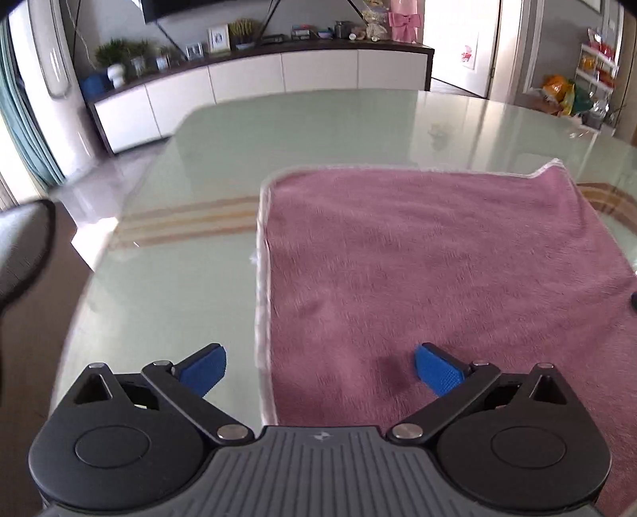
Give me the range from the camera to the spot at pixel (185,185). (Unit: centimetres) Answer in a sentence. The distance between the camera and the spot at pixel (185,185) comes out to 28.6 cm.
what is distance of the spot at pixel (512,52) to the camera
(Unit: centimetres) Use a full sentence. From the viewpoint of this photo, the spot at pixel (512,52) is 135.7 cm away.
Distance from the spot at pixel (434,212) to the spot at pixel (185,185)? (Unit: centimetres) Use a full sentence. The actual distance between the spot at pixel (185,185) and the spot at pixel (434,212) is close to 24.8 cm.
